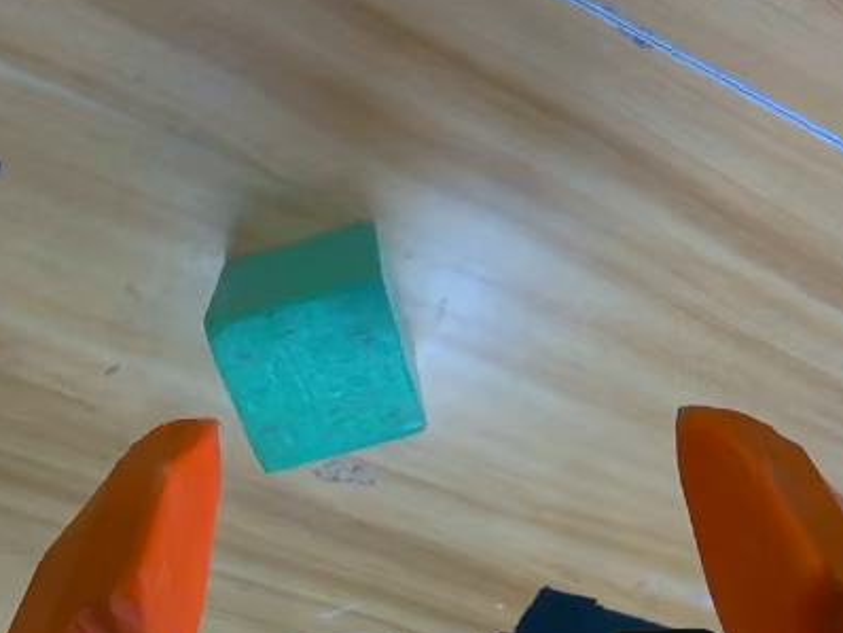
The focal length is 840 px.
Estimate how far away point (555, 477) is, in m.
0.250
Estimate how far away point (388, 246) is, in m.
0.213
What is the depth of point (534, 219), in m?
0.211
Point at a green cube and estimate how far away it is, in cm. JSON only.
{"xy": [312, 354], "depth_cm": 18.1}
